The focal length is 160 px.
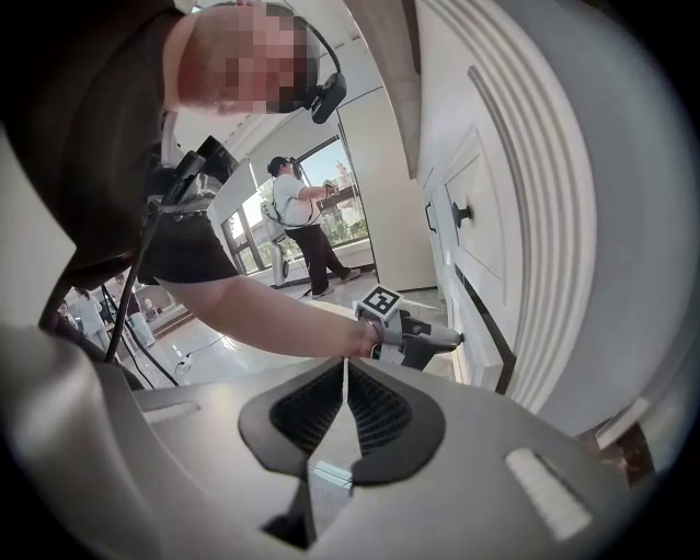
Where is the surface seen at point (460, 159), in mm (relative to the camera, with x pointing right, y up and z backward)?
(135, 145, -152)

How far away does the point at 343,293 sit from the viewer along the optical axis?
1762 mm

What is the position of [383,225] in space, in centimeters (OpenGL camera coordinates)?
(27.2, 43.7, -127.0)

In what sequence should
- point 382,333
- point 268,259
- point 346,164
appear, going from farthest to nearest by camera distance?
1. point 268,259
2. point 346,164
3. point 382,333

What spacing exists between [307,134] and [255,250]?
8.427 feet

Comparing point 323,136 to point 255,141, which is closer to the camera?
point 323,136

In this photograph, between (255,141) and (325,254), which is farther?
(255,141)

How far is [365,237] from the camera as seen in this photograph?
241.7 centimetres

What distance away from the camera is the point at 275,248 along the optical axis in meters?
1.643

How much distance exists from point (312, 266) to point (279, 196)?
2.644ft

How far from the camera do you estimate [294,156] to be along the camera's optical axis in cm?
216.0

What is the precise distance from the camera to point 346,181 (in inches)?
85.08

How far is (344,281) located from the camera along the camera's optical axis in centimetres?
215.0

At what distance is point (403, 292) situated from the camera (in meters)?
1.311

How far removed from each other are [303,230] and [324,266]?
46.0 cm

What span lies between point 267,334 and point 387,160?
1446mm

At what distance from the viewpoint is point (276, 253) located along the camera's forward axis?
1649mm

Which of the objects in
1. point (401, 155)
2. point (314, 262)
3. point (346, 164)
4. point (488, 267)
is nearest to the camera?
point (488, 267)

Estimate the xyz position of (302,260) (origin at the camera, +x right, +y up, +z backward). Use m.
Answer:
(-0.748, 0.313, -2.558)

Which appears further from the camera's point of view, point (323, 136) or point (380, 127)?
point (323, 136)

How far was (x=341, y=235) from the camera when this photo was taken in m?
2.535

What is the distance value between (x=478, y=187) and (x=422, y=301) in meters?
1.045

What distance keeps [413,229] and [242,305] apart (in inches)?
48.10
